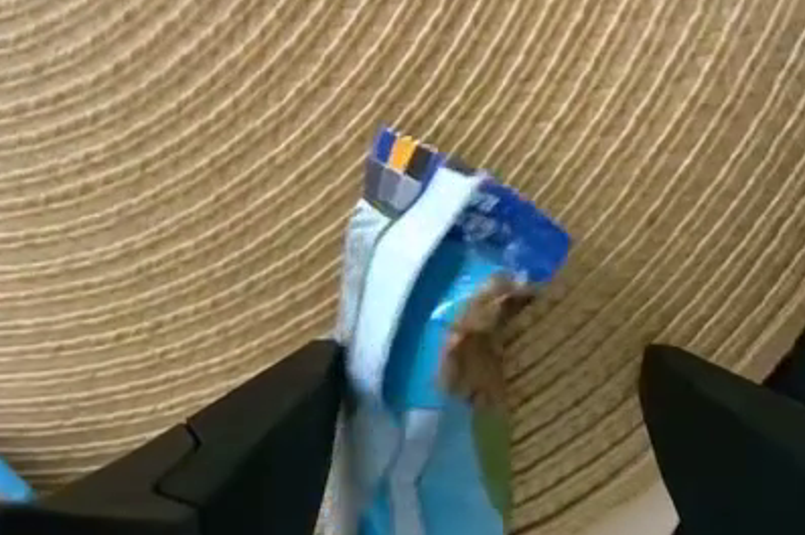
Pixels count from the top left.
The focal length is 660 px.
I'm trying to aim at the blue-and-white granola bar at <434, 327> — tell me the sideways and up/down shift. Report lengths in centimeters.
=> 1.1 cm to the left, 1.4 cm up.
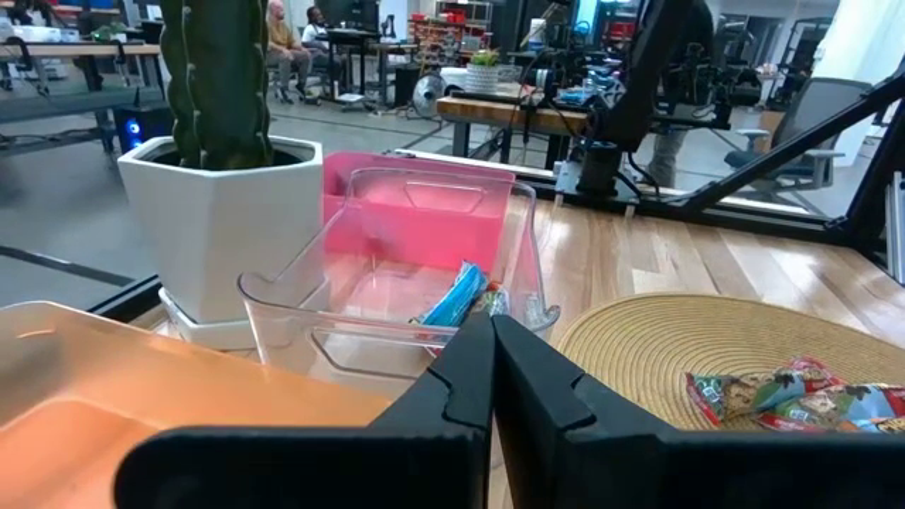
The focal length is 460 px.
I'm trying to aim at the orange bin at <85, 382> — tell me the sideways and up/down shift. Report lengths in centimeters.
=> 25.5 cm to the left, 12.2 cm down.
